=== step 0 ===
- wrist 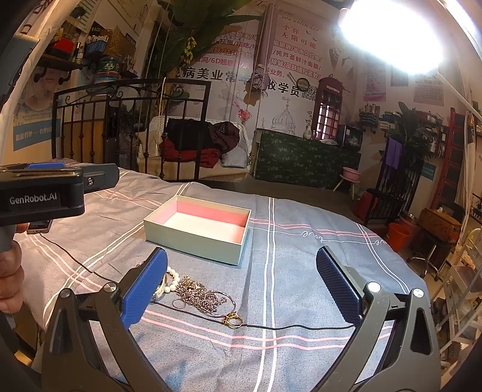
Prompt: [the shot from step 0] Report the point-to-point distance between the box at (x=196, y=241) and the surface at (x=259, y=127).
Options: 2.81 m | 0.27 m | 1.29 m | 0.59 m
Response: 2.81 m

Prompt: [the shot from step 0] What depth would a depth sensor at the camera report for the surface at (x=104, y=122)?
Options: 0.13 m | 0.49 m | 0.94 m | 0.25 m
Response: 0.94 m

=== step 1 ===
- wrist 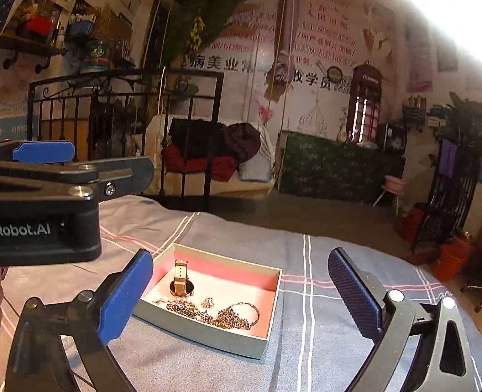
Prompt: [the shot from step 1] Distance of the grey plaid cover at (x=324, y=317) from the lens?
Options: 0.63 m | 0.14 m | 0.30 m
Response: 0.30 m

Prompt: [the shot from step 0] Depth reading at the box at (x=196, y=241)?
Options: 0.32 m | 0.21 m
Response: 0.32 m

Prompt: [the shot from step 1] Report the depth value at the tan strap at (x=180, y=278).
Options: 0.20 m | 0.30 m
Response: 0.30 m

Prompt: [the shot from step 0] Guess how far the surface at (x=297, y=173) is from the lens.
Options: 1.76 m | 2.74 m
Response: 2.74 m

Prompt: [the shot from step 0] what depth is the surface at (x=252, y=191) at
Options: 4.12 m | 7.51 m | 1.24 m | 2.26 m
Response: 2.26 m

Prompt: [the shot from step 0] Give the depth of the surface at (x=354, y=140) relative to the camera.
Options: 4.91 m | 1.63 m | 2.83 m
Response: 2.83 m

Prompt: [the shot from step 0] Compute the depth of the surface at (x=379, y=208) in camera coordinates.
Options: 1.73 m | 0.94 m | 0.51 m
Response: 1.73 m

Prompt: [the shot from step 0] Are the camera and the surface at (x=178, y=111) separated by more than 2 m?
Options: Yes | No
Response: Yes

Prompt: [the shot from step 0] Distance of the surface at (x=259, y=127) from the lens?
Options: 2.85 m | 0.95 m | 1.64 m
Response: 2.85 m

